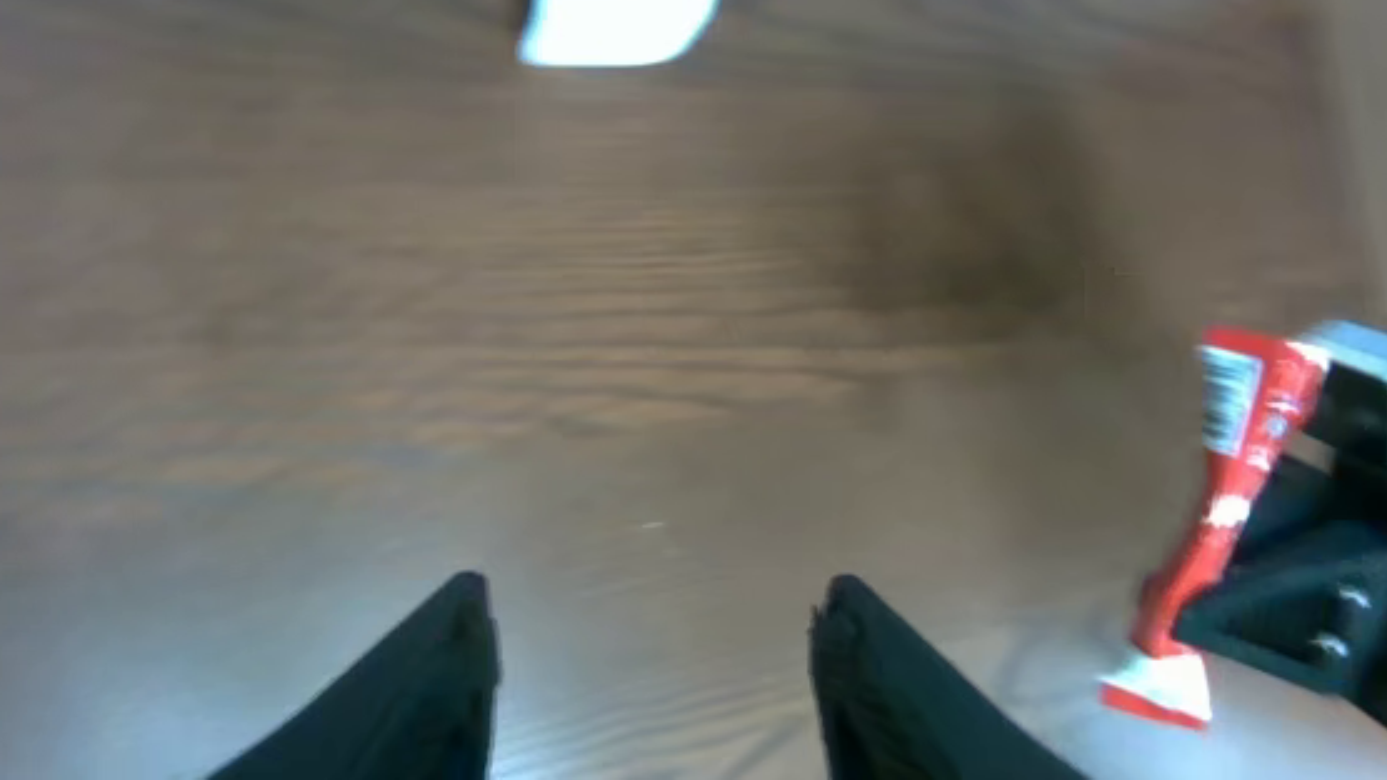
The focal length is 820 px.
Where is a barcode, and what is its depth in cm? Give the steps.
Pixel: (1233, 368)
Edge pixels: (1232, 353), (1232, 456)
Apparent size = 456 − 353 = 103 px
Physical size ≈ 3.3 cm
Depth = focal length × physical size / apparent size = 820 × 3.3 / 103 = 26.3 cm
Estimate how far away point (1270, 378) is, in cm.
25.2
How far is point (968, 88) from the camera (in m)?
0.58
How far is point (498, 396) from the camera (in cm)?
40.8
